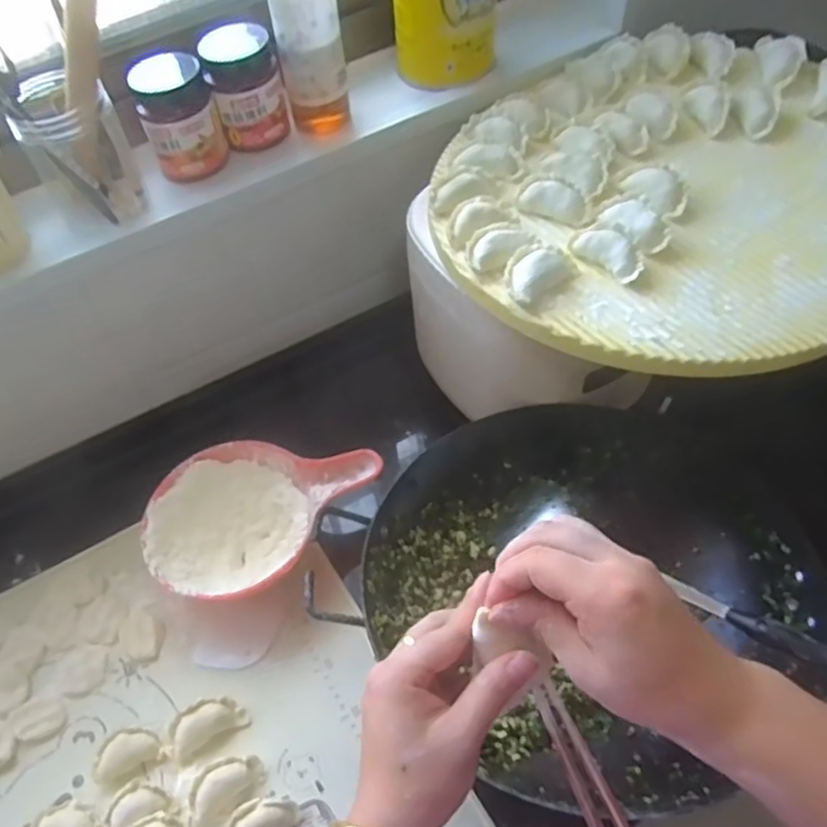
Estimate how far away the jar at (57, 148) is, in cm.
57.0
